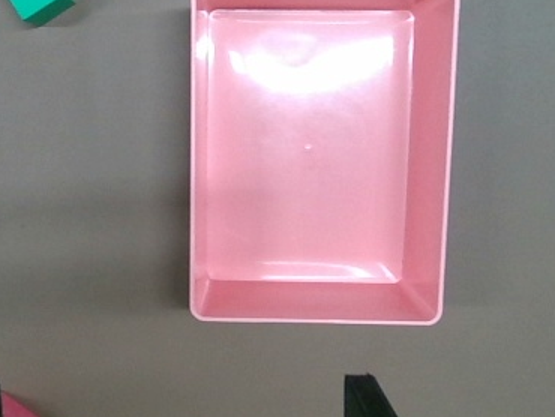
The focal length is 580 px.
what is distance between point 488,150 and point 476,51
Answer in millimetres.
Answer: Roughly 107mm.
Work out how far point 398,176 is from the camera's viewpoint. Answer in millimetres.
Answer: Roughly 648mm.
Give me the direct distance from point 398,176 to point 116,36. Answer in millimetres.
Answer: Roughly 341mm.
Tell me the distance between the camera and point 116,36. Answer in millimetres.
Answer: Roughly 600mm.
